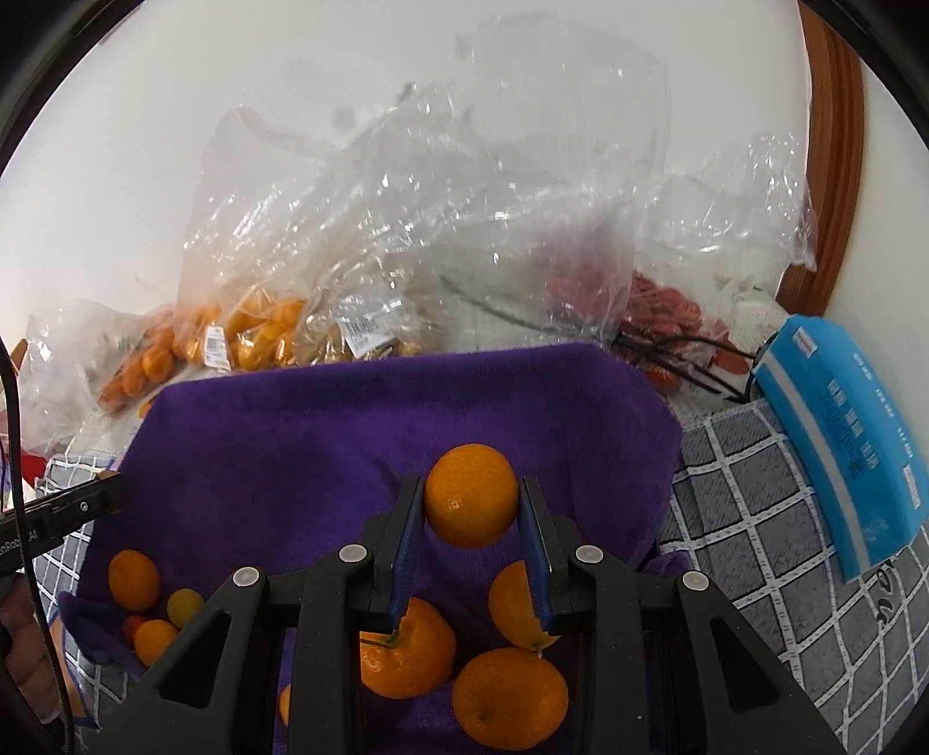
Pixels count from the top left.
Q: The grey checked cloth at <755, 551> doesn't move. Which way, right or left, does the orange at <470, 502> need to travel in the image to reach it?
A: right
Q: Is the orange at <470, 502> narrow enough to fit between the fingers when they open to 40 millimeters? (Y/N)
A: Y.
